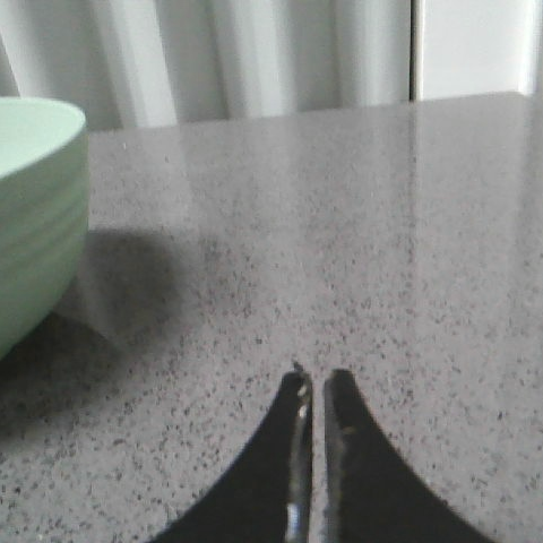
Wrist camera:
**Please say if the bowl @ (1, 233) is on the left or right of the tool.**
left

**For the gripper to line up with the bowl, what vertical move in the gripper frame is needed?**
up by 0.011 m

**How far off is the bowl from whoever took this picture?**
about 0.194 m

